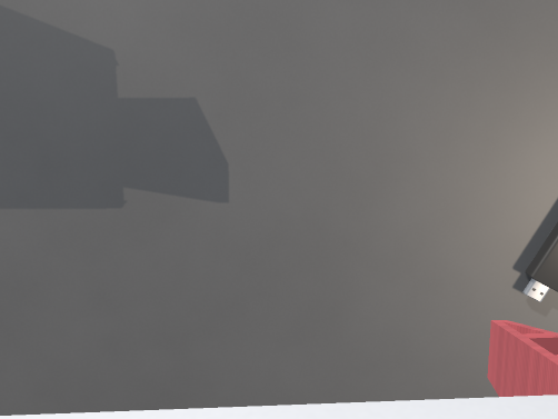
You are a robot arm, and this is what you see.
point (455, 281) distance from viewpoint - 0.197 m.
point (502, 191) depth (from camera) - 0.188 m.
point (47, 193) to point (366, 218) dist - 0.122 m.
point (47, 193) range from camera - 0.193 m.
